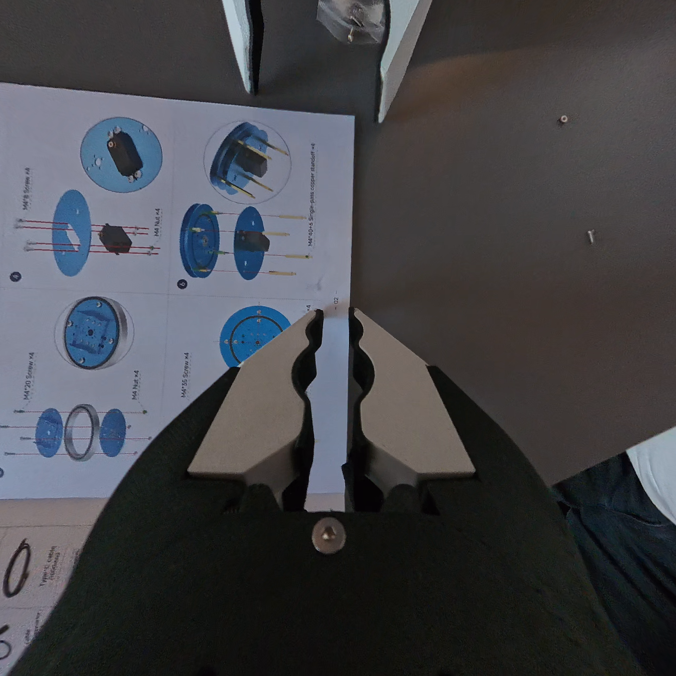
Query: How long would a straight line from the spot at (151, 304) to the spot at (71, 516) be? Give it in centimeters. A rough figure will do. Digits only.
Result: 11
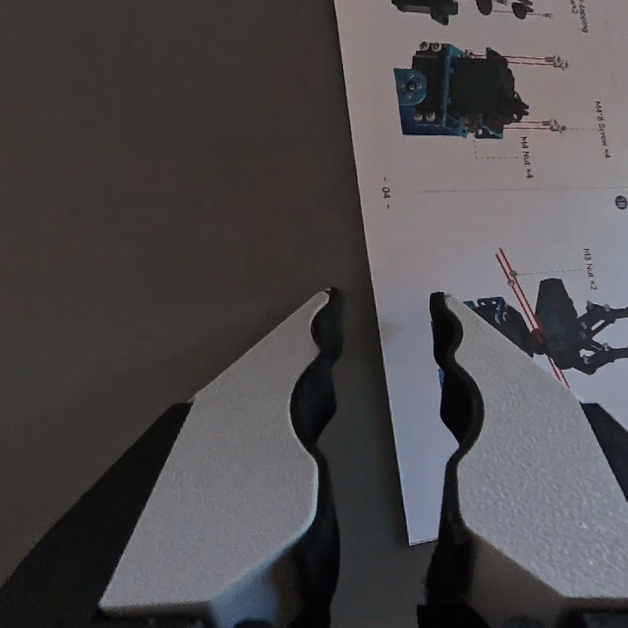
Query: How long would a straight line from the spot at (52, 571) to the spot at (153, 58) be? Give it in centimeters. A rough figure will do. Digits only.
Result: 14
